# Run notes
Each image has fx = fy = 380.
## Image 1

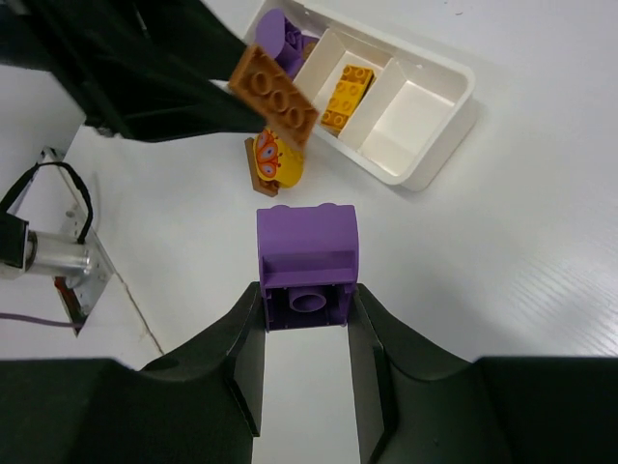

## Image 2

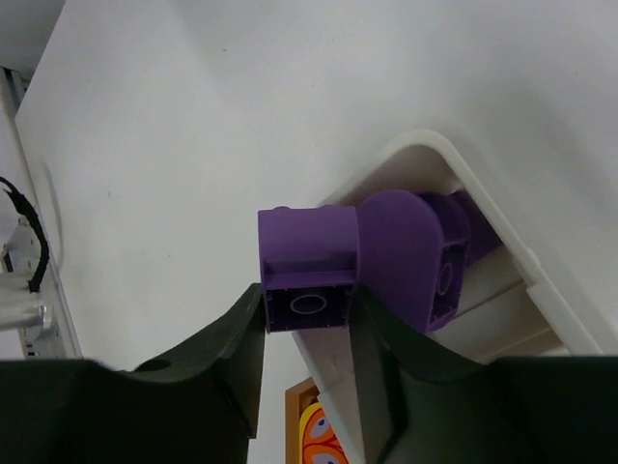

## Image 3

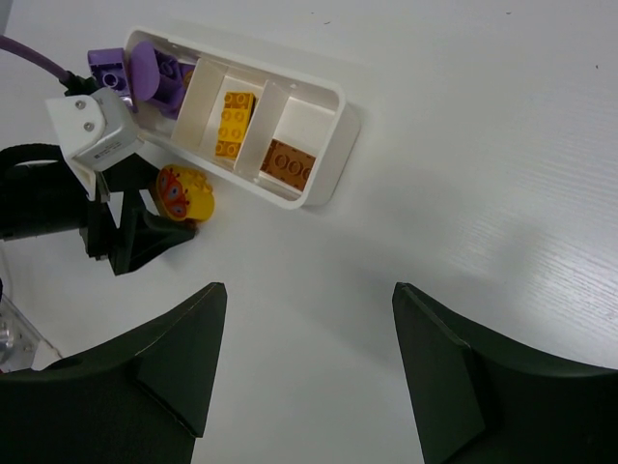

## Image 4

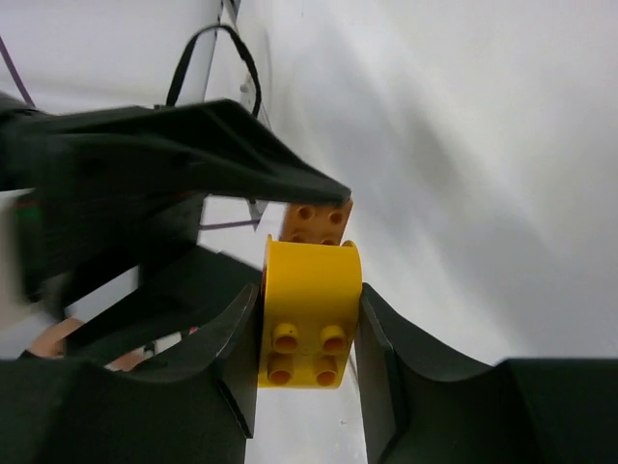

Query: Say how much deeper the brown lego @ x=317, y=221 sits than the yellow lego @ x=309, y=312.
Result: The gap is 5.9 centimetres.
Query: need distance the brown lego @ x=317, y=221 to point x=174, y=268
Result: Straight line: 8.8 centimetres.
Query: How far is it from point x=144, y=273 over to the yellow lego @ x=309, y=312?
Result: Looks like 11.3 centimetres.
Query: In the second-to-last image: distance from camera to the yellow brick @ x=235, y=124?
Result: 35.7 centimetres, roughly.
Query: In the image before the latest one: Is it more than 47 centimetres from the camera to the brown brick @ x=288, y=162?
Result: Nope
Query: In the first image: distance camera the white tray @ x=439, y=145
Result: Around 28.0 centimetres.
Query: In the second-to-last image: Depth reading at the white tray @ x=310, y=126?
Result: 34.4 centimetres from the camera.
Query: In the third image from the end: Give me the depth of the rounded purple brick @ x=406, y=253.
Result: Roughly 13.7 centimetres from the viewpoint.
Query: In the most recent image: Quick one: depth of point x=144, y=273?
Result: Roughly 19.6 centimetres.
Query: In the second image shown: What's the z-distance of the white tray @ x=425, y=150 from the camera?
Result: Maybe 13.8 centimetres.
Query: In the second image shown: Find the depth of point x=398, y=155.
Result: Close to 14.0 centimetres.
